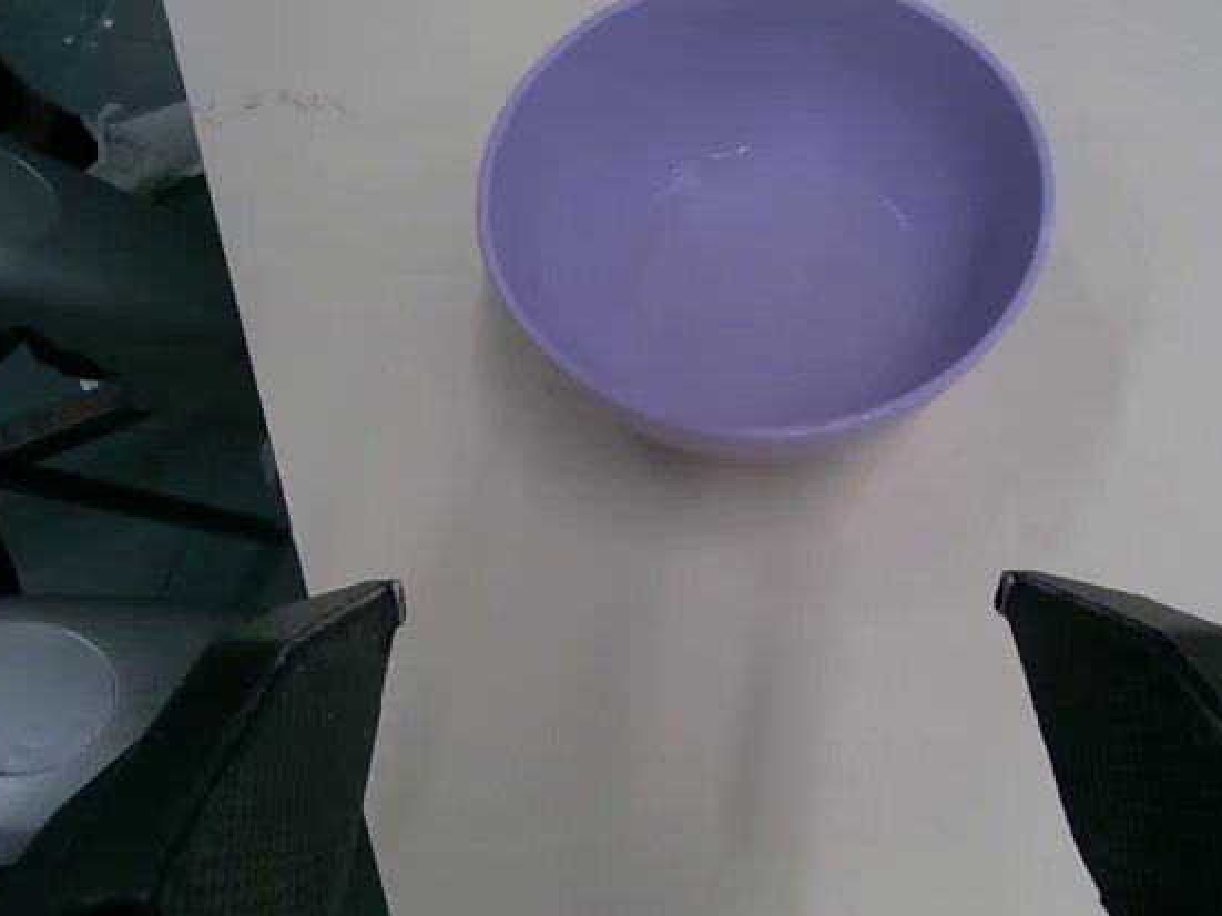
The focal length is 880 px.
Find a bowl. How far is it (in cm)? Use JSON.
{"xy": [764, 216], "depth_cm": 26.5}
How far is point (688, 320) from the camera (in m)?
0.25
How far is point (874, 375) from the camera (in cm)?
24.0
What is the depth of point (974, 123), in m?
0.23
